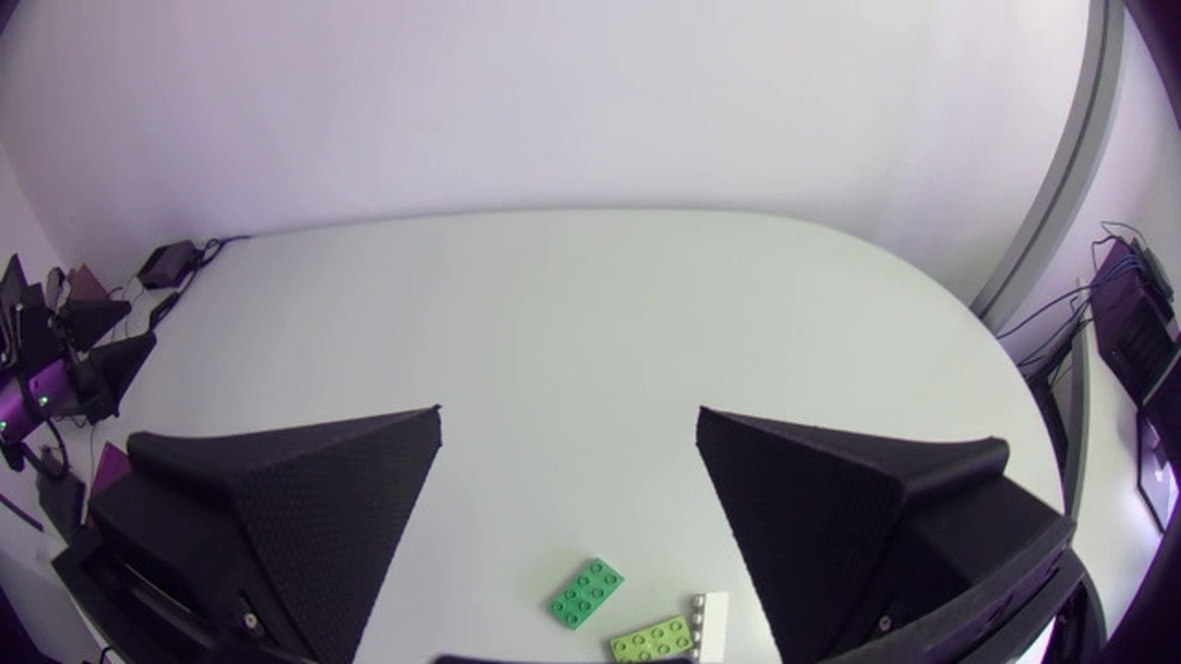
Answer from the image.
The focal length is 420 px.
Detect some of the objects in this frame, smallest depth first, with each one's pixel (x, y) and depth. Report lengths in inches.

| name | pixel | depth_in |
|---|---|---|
| lime green toy brick | [670, 637] | 10.1 |
| lime green toy brick | [596, 581] | 11.6 |

